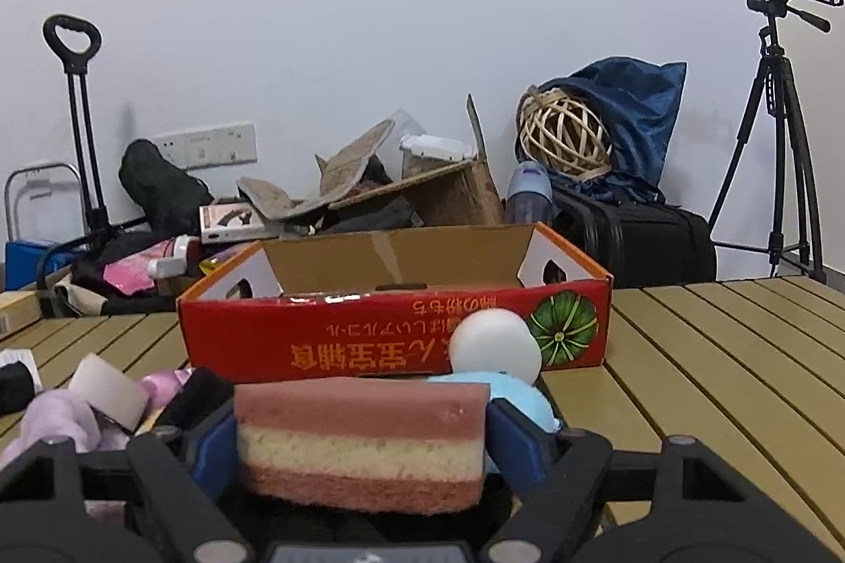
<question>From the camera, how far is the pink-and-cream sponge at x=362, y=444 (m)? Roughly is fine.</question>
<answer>The depth is 0.11 meters.</answer>
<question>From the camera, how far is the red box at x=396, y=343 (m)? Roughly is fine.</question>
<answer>The depth is 0.36 meters.</answer>
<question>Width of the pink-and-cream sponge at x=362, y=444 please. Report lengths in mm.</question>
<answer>Approximately 32 millimeters.</answer>
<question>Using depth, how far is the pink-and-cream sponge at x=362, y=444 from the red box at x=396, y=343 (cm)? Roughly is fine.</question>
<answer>Around 25 centimeters.</answer>
